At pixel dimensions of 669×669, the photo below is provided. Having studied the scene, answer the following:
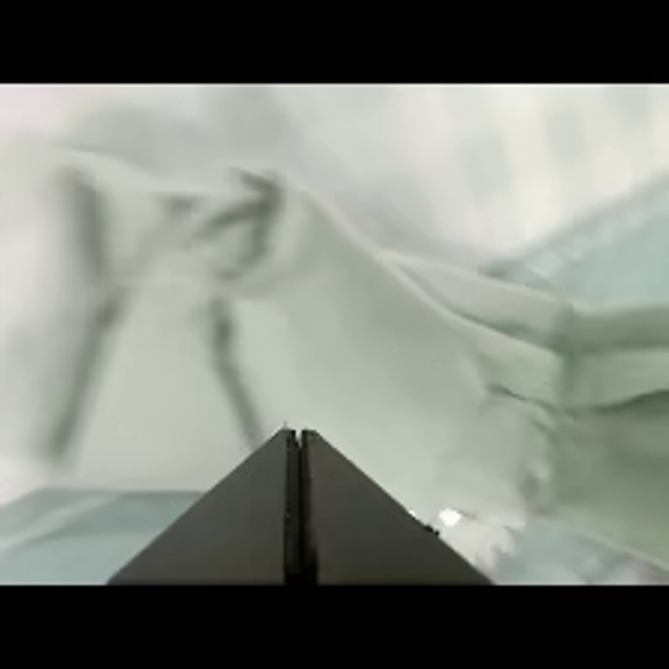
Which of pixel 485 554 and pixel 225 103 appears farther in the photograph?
pixel 485 554

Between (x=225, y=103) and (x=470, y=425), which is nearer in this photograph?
(x=225, y=103)

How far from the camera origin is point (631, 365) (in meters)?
0.538

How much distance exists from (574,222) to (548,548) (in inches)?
9.44

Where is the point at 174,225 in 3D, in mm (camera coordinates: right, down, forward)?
(-71, -63, 372)

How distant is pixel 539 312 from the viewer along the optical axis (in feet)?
1.653

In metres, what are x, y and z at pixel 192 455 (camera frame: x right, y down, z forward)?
(-0.066, 0.060, 0.395)

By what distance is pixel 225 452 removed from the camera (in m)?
0.404

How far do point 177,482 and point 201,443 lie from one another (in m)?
0.024

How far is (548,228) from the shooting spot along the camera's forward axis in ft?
1.641

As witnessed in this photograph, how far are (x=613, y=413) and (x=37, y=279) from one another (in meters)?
0.415

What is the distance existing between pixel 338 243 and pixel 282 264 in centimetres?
3.9

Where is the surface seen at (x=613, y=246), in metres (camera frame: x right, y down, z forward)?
(0.225, -0.074, 0.535)

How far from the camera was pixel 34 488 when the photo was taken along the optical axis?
0.357m

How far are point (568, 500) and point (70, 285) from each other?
1.277ft

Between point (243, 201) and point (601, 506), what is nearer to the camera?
point (243, 201)

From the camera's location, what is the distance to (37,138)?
33.4 cm

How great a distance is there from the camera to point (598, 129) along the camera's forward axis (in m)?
0.510

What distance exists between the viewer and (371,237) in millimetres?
432

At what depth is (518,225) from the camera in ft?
1.597

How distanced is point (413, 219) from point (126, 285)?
0.602 feet
